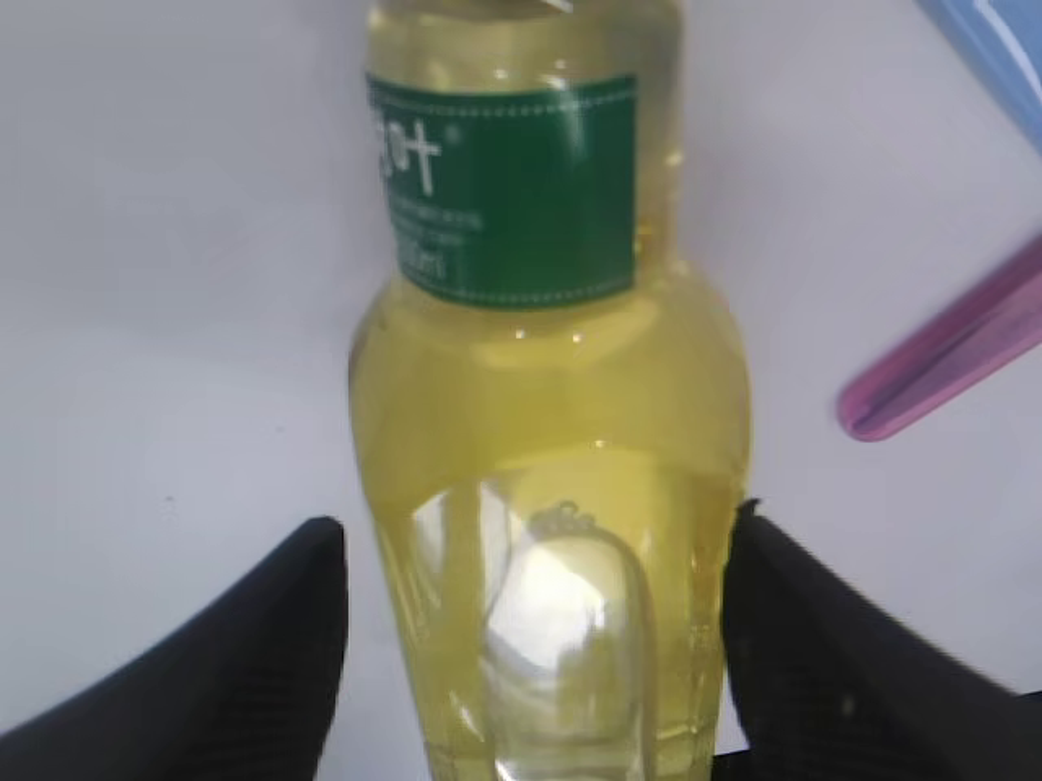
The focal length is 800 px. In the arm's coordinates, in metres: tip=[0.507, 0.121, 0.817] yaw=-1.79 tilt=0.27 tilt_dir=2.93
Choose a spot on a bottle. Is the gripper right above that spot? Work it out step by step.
Bottle: at (547, 373)
Going straight down, the gripper lands at: (536, 575)
Offset right in the image ≈ 0.000 m
Offset up in the image ≈ 0.035 m
Image right, in the arm's axes = (cos(yaw), sin(yaw)) = (cos(-1.79), sin(-1.79)) = (-0.217, -0.976)
Image up, in the arm's axes = (-sin(yaw), cos(yaw)) = (0.976, -0.217)
Move = offset right × image right + offset up × image up = 0.000 × (-0.217, -0.976) + 0.035 × (0.976, -0.217) = (0.034, -0.008) m
Target = tip + move = (0.507, 0.121) + (0.034, -0.008) = (0.541, 0.113) m
Length of the move = √(0.034² + (-0.008)²) = 0.035 m
Lined up (within 0.02 m)? 0.035 ≥ 0.02, so no
